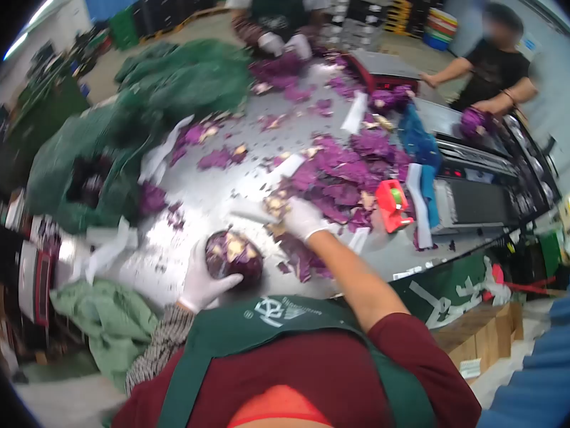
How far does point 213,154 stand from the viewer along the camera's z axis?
0.64m

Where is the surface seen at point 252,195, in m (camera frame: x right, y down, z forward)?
(-0.088, -0.050, 0.586)

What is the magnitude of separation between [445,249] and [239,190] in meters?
0.65

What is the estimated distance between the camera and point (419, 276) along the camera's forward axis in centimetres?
128.3

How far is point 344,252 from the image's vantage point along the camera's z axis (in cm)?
36.9

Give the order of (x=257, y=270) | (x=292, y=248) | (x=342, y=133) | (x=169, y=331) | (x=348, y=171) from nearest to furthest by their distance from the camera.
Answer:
(x=169, y=331)
(x=257, y=270)
(x=292, y=248)
(x=348, y=171)
(x=342, y=133)

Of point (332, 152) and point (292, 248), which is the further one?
point (332, 152)

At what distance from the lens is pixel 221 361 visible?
172 millimetres

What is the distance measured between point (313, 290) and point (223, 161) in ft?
1.44

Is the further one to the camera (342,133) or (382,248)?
(342,133)

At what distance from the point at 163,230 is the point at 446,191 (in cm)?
80.8

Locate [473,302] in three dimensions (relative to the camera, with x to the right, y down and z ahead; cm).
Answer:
(156.9, 74.7, 120.6)

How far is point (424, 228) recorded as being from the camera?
53.4 cm

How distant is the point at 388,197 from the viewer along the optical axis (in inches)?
20.75

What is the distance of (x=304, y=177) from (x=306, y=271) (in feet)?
0.82

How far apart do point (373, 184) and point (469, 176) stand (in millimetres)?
343

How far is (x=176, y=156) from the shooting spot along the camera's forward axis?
2.055 ft

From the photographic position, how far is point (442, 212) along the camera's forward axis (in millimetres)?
485

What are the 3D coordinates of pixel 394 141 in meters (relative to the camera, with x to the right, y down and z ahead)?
(0.384, -0.261, 0.675)

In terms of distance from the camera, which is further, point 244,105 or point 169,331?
point 244,105

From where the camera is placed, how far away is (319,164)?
0.62 m

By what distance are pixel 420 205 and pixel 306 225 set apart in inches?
14.54

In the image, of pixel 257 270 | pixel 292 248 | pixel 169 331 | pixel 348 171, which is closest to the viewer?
pixel 169 331
